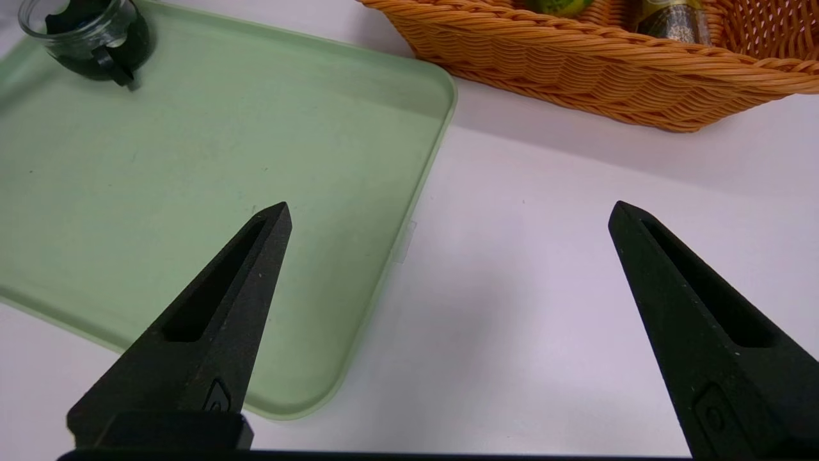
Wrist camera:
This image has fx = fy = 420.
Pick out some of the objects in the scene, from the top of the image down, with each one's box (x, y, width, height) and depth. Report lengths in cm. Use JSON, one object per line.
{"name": "brown wicker basket", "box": [359, 0, 460, 132], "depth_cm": 27.2}
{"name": "green tray", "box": [0, 2, 456, 417], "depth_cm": 30.0}

